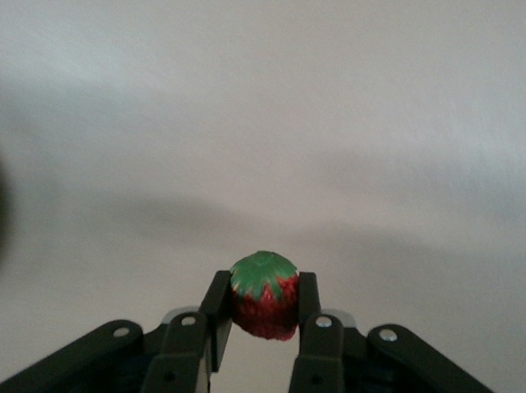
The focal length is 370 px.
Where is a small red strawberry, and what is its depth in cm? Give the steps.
Pixel: (263, 278)
Edges: (262, 336), (265, 251)
Size in the image = sqrt((265 - 262)^2 + (336 - 251)^2) = 85 px
Physical size ≈ 3.2 cm
Depth = focal length * physical size / size in the image = 370 * 3.2 / 85 = 13.9 cm
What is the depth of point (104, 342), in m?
0.10
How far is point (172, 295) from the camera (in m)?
0.28
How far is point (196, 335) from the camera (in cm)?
11.0
